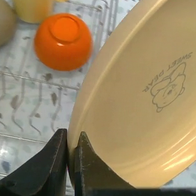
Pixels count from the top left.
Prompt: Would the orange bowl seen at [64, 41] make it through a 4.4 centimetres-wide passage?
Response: nope

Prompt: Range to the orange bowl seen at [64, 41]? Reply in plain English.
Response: Seen from the camera, the orange bowl seen at [64, 41] lies at a depth of 42.1 centimetres.

